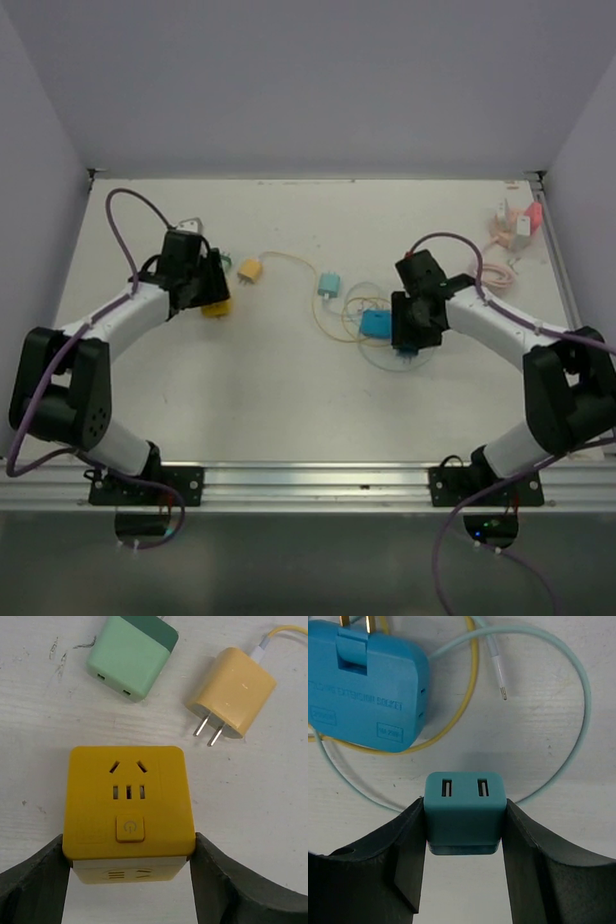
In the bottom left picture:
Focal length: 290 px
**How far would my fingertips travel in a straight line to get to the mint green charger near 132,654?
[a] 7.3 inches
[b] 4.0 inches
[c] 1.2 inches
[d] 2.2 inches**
[b]

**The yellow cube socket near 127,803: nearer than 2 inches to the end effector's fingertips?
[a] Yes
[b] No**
[a]

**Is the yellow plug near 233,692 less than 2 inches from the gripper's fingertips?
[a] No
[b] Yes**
[a]

